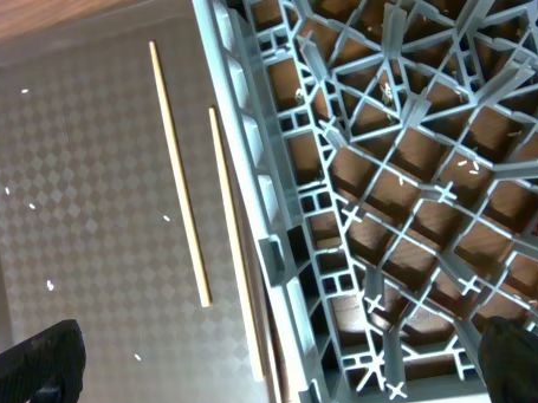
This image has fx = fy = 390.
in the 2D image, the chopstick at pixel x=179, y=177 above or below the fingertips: above
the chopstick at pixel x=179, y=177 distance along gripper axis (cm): 25.0
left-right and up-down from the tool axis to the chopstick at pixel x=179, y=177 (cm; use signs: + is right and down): [-9.6, 4.4]
